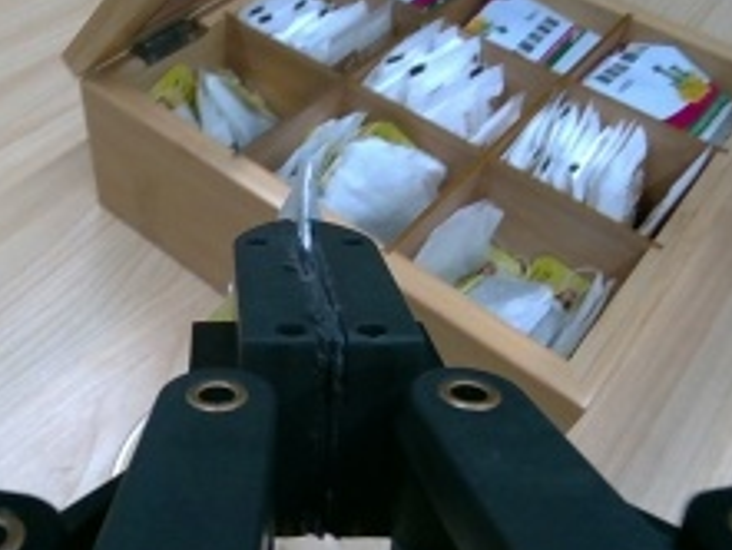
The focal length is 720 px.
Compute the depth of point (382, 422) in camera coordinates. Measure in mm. 90 mm
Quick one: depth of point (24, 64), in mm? 402 mm
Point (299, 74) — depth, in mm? 325 mm
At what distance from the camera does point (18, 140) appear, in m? 0.362 m
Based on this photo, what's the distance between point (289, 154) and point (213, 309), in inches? 3.0 in
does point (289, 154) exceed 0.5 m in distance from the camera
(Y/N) N
